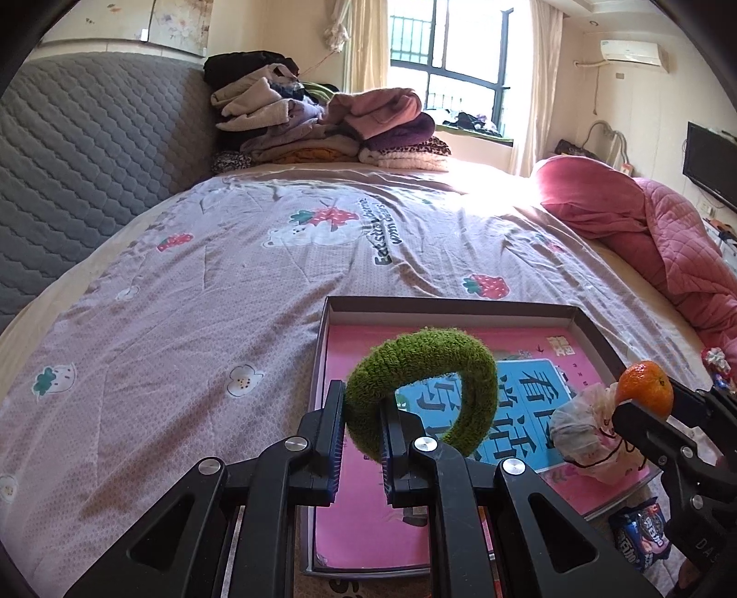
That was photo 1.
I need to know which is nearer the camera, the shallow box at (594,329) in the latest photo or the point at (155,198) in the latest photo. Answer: The shallow box at (594,329) in the latest photo is the nearer one.
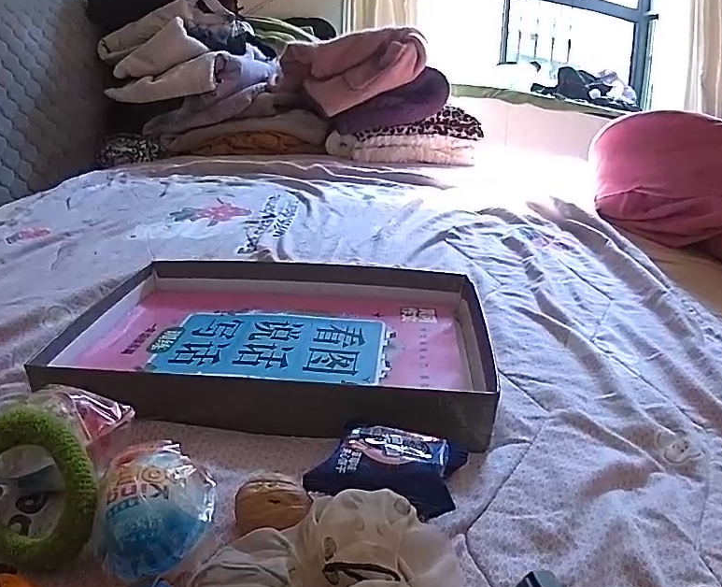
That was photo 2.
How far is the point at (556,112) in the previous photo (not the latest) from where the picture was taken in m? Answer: Close to 1.883 m.
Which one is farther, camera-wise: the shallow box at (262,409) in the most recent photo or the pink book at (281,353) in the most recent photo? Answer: The pink book is the more distant one.
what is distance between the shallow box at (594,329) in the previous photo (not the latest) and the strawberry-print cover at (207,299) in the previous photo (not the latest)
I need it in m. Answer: About 0.444 m, straight-line.
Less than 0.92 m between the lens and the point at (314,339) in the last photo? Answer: yes
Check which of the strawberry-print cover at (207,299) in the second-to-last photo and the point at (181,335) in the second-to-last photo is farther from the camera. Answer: The strawberry-print cover at (207,299) in the second-to-last photo sits farther back.
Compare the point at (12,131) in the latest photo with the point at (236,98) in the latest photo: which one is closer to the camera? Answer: The point at (12,131) in the latest photo is nearer.
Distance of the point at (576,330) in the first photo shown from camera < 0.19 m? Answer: no
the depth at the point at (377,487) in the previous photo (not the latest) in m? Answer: That's 0.154 m.
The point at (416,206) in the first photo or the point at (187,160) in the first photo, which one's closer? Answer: The nearer one is the point at (416,206) in the first photo.
